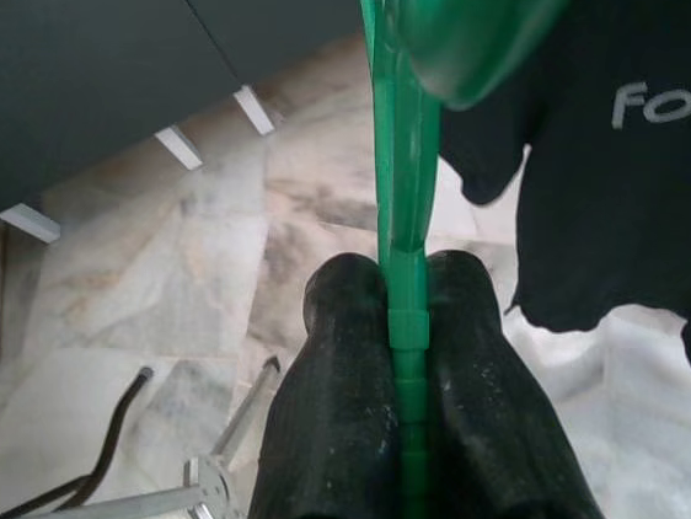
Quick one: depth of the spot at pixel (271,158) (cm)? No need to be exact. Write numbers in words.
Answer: one hundred twelve centimetres
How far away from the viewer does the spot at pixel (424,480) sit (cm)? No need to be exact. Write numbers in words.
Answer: seven centimetres
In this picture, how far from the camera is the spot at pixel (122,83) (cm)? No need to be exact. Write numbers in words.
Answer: eighty-three centimetres
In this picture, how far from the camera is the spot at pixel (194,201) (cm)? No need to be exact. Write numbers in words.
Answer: one hundred thirteen centimetres
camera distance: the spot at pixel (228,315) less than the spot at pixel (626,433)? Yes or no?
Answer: no
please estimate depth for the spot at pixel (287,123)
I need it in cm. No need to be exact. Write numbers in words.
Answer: one hundred fourteen centimetres
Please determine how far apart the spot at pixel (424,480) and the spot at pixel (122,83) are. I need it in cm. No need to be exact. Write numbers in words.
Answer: ninety-two centimetres
